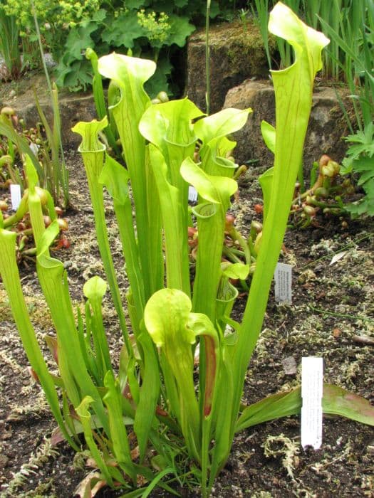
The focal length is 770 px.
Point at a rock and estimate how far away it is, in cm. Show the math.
Position in the image: (265, 109)
Edge pixels: (224, 107), (347, 134)
Span in pixels = sqrt((347 - 224)^2 + (134 - 107)^2) = 126 px
Physical span ≈ 25.8 cm
Distance = focal length * physical span / span in pixels = 770 * 25.8 / 126 = 157.7 cm
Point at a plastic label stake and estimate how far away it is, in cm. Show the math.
Position in the image: (312, 401)
Edge pixels: (311, 445), (312, 356)
Span in pixels = sqrt((312 - 311)^2 + (445 - 356)^2) = 89 px
Physical span ≈ 10.8 cm
Distance = focal length * physical span / span in pixels = 770 * 10.8 / 89 = 93.4 cm
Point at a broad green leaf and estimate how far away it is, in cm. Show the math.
Position in the image: (285, 173)
Edge pixels: (231, 432), (303, 23)
Span in pixels = sqrt((303 - 231)^2 + (432 - 23)^2) = 415 px
Physical span ≈ 40.9 cm
Distance = focal length * physical span / span in pixels = 770 * 40.9 / 415 = 75.9 cm
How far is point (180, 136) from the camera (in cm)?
80.1
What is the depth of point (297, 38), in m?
0.73
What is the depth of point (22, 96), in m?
2.03
